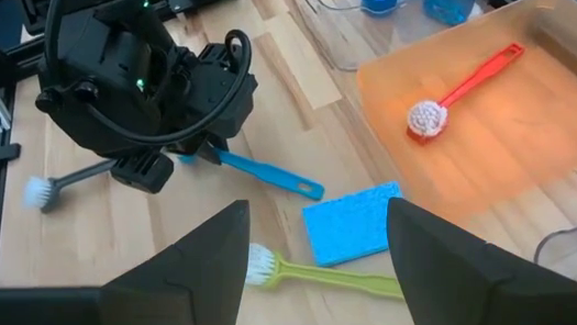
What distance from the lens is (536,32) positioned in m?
0.43

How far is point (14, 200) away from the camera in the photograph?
1.546 feet

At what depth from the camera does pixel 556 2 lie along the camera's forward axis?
0.40 m

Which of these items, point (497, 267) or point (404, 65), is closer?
point (497, 267)

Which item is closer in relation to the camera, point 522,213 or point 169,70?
point 169,70

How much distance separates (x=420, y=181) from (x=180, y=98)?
255mm

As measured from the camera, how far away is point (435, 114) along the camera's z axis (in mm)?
376

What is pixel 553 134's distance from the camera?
380 millimetres

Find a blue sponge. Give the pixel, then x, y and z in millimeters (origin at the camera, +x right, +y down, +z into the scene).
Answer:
[351, 232], at (61, 68, 353)

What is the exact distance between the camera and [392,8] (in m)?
0.51

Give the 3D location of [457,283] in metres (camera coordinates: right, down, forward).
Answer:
(0.033, 0.024, 0.071)

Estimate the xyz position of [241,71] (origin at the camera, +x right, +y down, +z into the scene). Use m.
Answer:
(-0.037, -0.071, 0.278)

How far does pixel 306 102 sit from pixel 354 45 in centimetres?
11.8

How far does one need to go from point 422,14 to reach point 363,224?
13.21 inches

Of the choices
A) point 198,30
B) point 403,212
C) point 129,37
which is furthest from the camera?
point 198,30

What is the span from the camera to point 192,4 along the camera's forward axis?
0.59 m

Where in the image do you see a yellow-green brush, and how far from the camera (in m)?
[317,275], 0.333 m

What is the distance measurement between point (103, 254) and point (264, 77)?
0.30m

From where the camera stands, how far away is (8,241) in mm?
439
